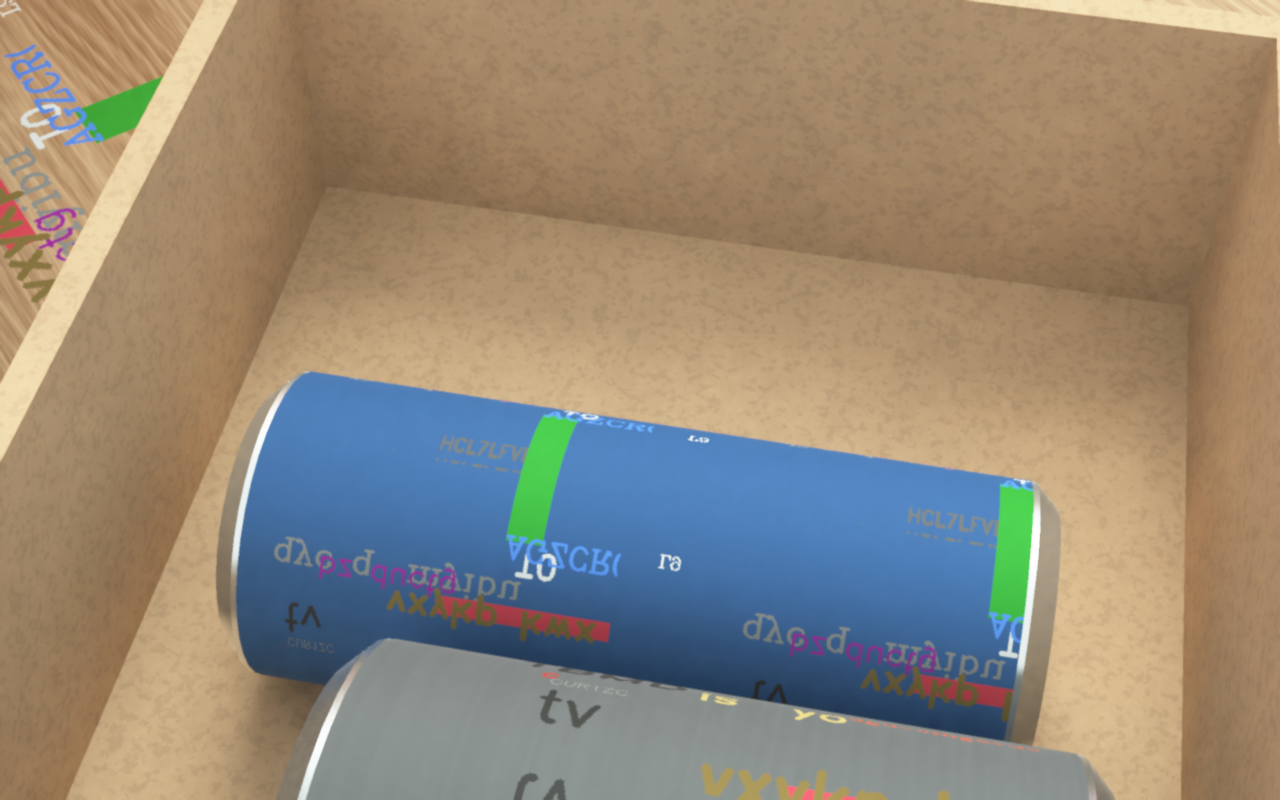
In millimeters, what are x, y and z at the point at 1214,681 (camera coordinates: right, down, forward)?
(95, 46, 316)

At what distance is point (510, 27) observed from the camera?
0.380 meters

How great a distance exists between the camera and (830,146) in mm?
388

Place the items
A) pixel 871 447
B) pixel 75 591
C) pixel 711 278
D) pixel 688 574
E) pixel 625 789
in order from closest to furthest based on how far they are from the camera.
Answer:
pixel 625 789 < pixel 688 574 < pixel 75 591 < pixel 871 447 < pixel 711 278

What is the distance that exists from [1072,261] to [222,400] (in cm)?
17.6

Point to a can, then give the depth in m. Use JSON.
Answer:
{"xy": [635, 556], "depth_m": 0.301}

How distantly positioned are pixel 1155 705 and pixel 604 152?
0.157 meters

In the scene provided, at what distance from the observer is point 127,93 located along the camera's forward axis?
449 millimetres

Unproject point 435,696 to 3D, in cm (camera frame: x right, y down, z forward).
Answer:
(-2.8, 4.0, 26.1)

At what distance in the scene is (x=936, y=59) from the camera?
1.200ft

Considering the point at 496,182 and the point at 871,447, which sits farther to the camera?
the point at 496,182

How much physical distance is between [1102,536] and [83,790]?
0.192 m

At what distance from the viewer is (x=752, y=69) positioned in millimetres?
376

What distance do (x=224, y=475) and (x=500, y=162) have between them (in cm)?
9.0

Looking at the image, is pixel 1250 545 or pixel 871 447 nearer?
pixel 1250 545

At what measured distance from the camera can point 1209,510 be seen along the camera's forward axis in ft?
1.127

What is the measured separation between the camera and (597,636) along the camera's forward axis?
0.302m

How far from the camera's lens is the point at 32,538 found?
0.300m
